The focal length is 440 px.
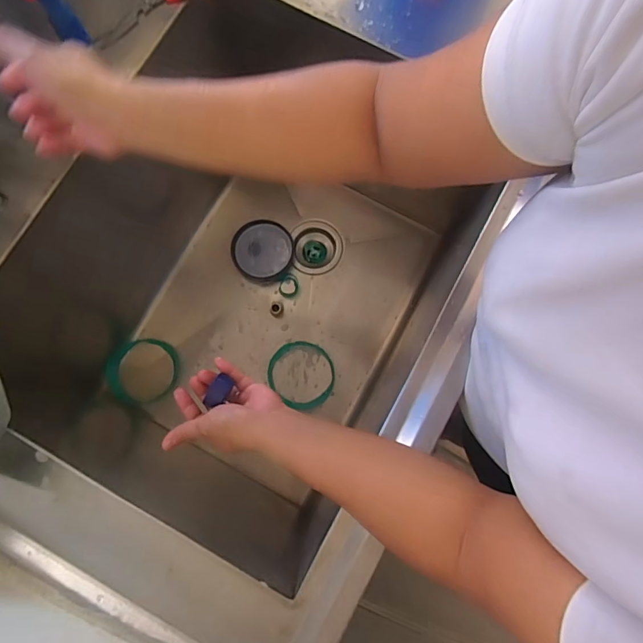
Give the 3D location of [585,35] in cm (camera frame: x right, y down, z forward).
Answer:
(11.0, -11.9, 18.4)

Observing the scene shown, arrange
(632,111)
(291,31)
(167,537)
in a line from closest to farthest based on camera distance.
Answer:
1. (632,111)
2. (167,537)
3. (291,31)

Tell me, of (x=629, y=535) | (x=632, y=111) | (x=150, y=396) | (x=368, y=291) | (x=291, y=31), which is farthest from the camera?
(x=368, y=291)

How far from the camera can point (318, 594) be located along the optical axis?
430 mm

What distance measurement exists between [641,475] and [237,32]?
2.106 feet

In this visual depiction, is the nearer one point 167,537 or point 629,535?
point 629,535

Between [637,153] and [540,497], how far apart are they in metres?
0.191

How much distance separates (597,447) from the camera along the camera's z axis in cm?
23.3

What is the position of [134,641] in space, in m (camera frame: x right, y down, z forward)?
(-0.176, 0.301, 0.415)

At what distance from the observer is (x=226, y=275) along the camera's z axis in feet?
3.024

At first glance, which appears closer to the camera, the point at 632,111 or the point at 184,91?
the point at 632,111

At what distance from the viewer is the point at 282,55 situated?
1.935ft

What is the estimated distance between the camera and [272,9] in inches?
22.46

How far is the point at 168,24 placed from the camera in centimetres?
54.3

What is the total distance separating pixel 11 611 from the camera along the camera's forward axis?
1.285 ft

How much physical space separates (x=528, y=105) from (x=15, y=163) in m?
0.567

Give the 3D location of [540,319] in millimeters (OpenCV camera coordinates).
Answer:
(131, -1, 264)

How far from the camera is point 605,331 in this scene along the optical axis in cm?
22.7

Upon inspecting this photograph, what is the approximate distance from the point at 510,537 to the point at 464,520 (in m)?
0.043

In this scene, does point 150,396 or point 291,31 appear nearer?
point 291,31

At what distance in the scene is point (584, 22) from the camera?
0.184 meters

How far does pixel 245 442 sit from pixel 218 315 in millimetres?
508

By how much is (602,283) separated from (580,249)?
2.1 cm
